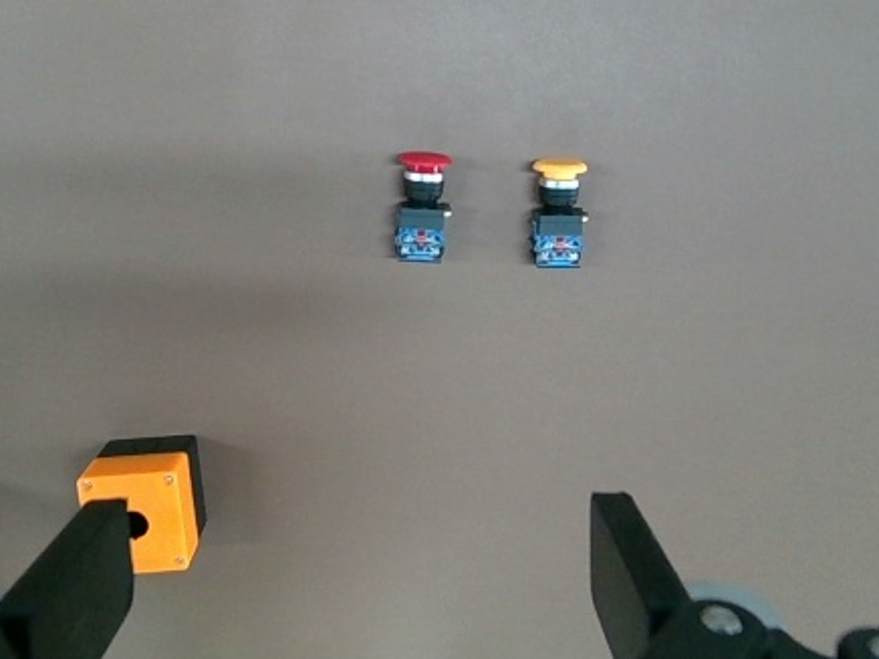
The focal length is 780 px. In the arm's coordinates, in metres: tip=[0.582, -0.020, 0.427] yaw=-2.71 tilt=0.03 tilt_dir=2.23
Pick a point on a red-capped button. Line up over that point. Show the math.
Red-capped button: at (428, 162)
Spot straight below the gripper: (387, 220)
Error right in the picture ≈ 0.030 m
Error up in the picture ≈ 0.046 m
Picture right, in the arm's axes = (cos(yaw), sin(yaw)) = (cos(-2.71), sin(-2.71)) = (-0.908, -0.418)
Picture up, in the arm's axes = (-sin(yaw), cos(yaw)) = (0.418, -0.908)
Move = error right × picture right + error up × picture up = 0.030 × (-0.908, -0.418) + 0.046 × (0.418, -0.908) = (-0.008, -0.054) m
New position = tip + move = (0.582, -0.020) + (-0.008, -0.054) = (0.574, -0.074) m
Length of the move = √((-0.008)² + (-0.054)²) = 0.055 m
Lined up before moving (within 0.02 m)? 0.055 ≥ 0.02, so no
